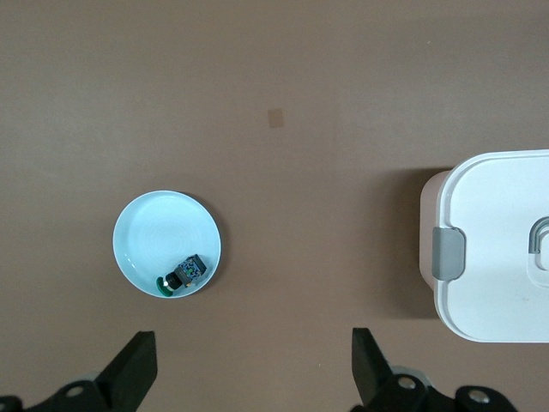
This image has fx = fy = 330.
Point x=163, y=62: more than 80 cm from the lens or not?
no

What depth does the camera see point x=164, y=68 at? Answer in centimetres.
54.1 cm

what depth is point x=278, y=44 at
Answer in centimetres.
52.8 cm

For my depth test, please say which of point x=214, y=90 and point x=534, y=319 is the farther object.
point x=214, y=90

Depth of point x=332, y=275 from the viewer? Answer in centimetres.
56.8 cm

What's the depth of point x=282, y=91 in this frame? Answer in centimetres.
53.7 cm

